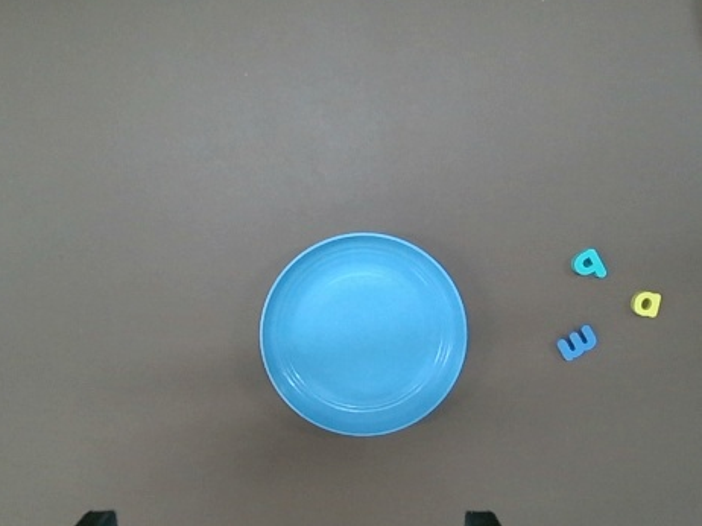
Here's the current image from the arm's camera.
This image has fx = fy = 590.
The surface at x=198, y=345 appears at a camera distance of 57.8 centimetres.
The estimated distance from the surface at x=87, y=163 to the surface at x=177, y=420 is 26.7 centimetres.
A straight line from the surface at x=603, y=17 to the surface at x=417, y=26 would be 17.5 centimetres long.
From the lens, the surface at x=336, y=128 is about 56.9 centimetres away.
